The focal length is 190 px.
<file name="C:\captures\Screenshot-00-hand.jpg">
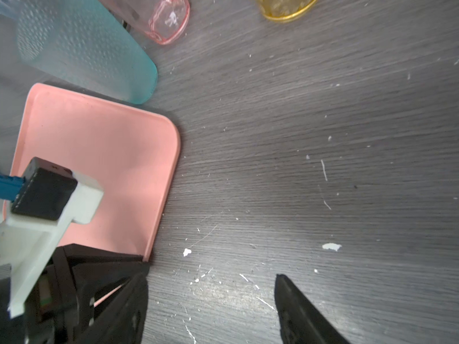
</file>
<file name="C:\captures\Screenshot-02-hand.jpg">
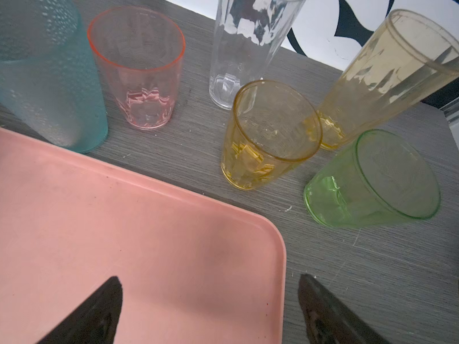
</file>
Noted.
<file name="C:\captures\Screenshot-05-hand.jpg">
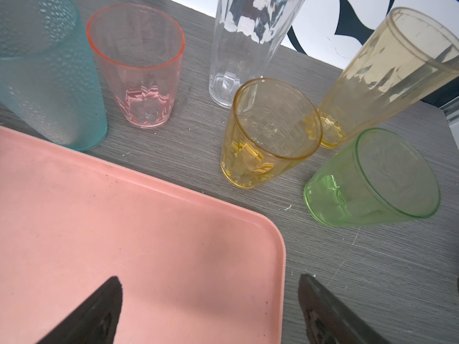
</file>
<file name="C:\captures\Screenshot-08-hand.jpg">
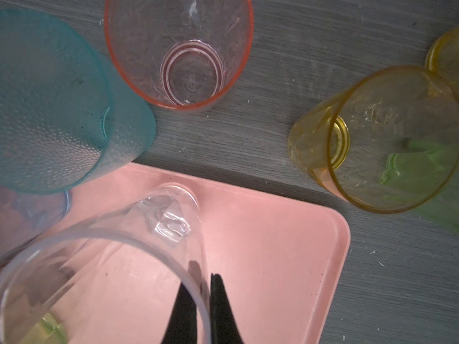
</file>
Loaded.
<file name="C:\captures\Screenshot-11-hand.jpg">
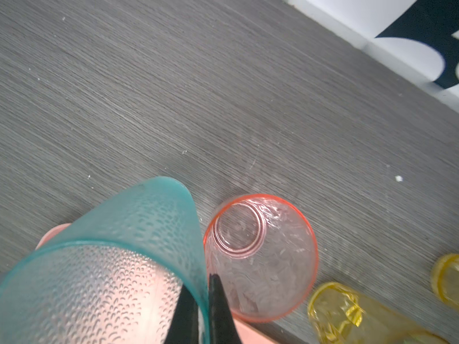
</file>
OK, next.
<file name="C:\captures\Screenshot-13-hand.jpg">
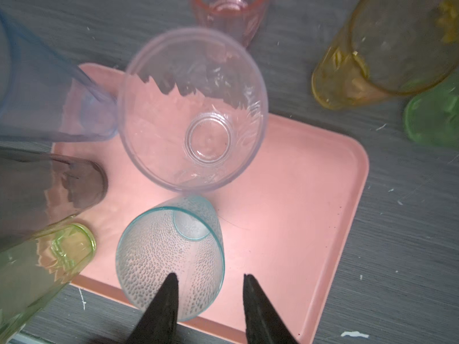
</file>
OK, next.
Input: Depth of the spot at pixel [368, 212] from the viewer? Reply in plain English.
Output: In camera coordinates, the spot at pixel [368, 212] has a depth of 25.5 centimetres.
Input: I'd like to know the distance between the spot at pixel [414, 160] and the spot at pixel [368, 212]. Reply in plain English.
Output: Going straight from the spot at pixel [414, 160] to the spot at pixel [368, 212] covers 7.8 centimetres.
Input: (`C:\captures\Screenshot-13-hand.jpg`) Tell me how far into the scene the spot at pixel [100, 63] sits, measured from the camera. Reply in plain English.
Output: The estimated depth of the spot at pixel [100, 63] from the camera is 23.5 centimetres.
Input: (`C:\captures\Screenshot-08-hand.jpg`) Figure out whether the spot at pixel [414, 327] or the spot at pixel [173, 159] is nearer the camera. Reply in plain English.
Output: For the spot at pixel [173, 159] versus the spot at pixel [414, 327], closer to the camera is the spot at pixel [173, 159].
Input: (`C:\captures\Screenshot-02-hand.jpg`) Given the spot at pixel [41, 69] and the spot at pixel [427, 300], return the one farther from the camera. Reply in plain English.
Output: Measured from the camera, the farther of the spot at pixel [41, 69] and the spot at pixel [427, 300] is the spot at pixel [427, 300].
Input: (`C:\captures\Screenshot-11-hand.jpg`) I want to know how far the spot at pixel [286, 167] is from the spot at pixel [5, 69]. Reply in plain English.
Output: The spot at pixel [286, 167] and the spot at pixel [5, 69] are 34.3 centimetres apart.
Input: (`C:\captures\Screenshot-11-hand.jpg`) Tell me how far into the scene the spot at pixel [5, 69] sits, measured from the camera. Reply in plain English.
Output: Looking through the camera, the spot at pixel [5, 69] is about 19.8 centimetres away.
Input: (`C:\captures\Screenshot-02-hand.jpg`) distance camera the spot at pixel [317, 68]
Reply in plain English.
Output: Judging by eye, the spot at pixel [317, 68] is 39.3 centimetres from the camera.
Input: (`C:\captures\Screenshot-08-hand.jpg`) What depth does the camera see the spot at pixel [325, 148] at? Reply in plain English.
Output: Looking through the camera, the spot at pixel [325, 148] is about 12.5 centimetres away.
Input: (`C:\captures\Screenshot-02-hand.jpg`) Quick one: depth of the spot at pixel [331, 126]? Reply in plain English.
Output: Judging by eye, the spot at pixel [331, 126] is 28.0 centimetres from the camera.
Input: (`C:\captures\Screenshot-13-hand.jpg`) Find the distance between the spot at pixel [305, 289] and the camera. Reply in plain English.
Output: In camera coordinates, the spot at pixel [305, 289] has a depth of 25.5 centimetres.
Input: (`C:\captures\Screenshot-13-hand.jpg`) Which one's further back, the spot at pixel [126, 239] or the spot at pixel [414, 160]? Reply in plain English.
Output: Of the two, the spot at pixel [126, 239] and the spot at pixel [414, 160], the farther is the spot at pixel [414, 160].
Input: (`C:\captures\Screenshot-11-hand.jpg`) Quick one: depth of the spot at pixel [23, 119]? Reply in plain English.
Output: The camera sees the spot at pixel [23, 119] at a depth of 19.9 centimetres.
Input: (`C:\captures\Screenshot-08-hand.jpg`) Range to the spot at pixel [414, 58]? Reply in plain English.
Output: From the lens, the spot at pixel [414, 58] is about 21.5 centimetres away.
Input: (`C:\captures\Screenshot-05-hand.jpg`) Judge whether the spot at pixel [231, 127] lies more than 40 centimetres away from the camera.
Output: No
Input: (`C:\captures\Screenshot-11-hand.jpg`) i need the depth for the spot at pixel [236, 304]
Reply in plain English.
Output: The estimated depth of the spot at pixel [236, 304] from the camera is 21.4 centimetres.
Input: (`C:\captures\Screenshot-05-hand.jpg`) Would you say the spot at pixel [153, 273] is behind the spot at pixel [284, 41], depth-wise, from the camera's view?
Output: No
